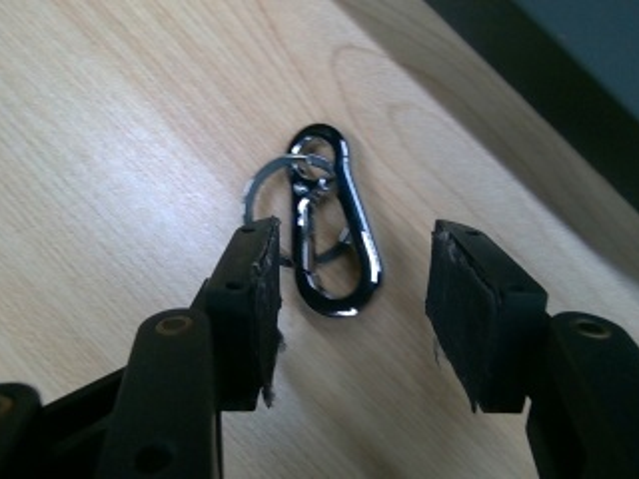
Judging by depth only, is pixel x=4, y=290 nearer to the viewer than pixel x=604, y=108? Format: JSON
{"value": false}
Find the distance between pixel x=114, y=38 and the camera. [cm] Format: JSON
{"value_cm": 12}
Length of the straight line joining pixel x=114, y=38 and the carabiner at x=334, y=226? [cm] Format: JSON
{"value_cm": 8}
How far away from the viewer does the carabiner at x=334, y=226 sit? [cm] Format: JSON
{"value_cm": 12}
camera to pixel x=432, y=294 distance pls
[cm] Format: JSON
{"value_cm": 11}
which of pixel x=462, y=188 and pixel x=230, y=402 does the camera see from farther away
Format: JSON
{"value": "pixel x=462, y=188"}
